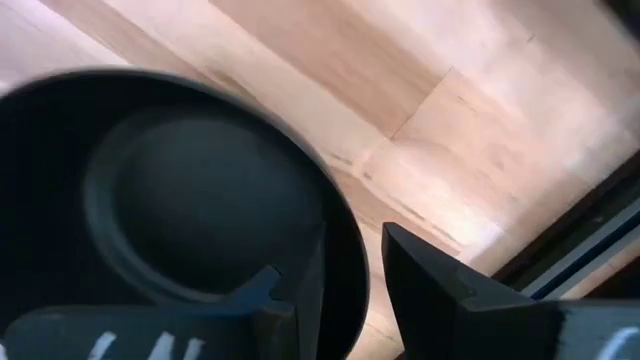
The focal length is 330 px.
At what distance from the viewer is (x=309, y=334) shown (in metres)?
0.074

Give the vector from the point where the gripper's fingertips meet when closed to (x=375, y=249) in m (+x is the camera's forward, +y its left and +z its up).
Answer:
(0.077, -0.018, -0.021)

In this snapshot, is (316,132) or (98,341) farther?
(316,132)

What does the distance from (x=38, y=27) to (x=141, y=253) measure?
0.391 ft

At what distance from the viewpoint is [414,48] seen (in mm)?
144

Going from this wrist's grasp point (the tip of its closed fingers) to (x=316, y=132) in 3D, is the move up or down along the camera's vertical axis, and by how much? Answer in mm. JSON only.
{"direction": "up", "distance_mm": 42}

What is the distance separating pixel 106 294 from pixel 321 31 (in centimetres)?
17.9

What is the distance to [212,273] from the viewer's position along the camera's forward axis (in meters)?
0.189

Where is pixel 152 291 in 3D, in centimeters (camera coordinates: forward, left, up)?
(18.9, 10.1, -6.5)

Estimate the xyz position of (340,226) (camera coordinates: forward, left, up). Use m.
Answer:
(0.160, -0.007, -0.022)

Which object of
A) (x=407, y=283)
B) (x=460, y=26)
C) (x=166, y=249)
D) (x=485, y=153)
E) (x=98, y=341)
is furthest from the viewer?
(x=166, y=249)

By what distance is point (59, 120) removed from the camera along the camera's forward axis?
13.7 centimetres

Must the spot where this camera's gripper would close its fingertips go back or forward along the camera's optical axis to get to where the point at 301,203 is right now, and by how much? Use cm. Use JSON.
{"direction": "forward", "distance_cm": 6.1}

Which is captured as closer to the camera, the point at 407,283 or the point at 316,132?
the point at 407,283

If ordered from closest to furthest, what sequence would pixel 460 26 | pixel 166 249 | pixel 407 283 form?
pixel 407 283 < pixel 460 26 < pixel 166 249

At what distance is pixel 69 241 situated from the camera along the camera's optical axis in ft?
0.543

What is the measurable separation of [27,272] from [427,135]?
203 millimetres

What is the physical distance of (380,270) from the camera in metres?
0.191

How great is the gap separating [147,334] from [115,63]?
15.4 centimetres

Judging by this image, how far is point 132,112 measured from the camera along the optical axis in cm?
14.9

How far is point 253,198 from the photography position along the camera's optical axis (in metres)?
0.170

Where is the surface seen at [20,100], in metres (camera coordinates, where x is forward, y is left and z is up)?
(0.122, 0.115, 0.030)

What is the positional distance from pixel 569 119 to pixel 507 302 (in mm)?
141

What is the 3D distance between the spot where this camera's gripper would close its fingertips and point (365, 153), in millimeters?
64

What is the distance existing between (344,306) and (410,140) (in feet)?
0.299

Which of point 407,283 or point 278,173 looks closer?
point 407,283

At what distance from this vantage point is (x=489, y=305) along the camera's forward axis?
2.21 inches
